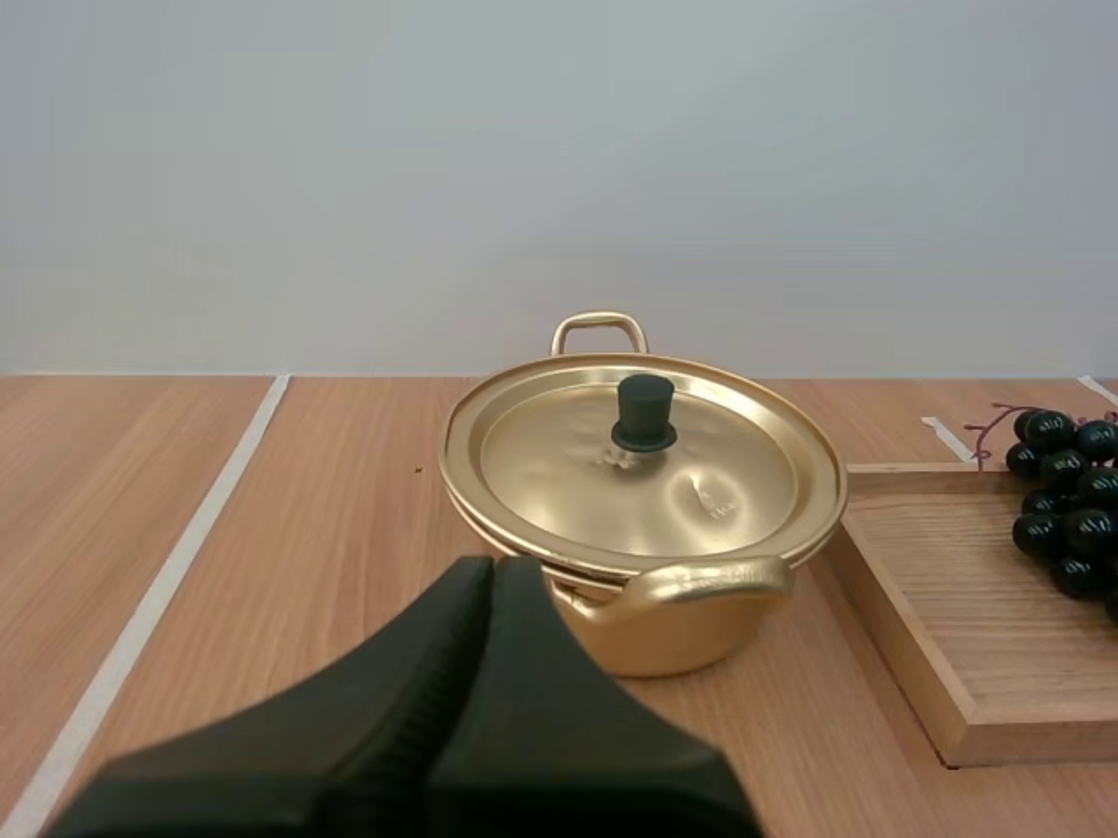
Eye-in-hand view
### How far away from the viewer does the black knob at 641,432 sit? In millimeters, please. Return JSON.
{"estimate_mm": 278}

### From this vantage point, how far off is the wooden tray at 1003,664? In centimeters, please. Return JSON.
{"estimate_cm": 27.4}

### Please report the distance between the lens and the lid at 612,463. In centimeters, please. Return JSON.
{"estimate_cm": 27.0}

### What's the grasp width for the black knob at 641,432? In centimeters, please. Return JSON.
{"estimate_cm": 2.0}

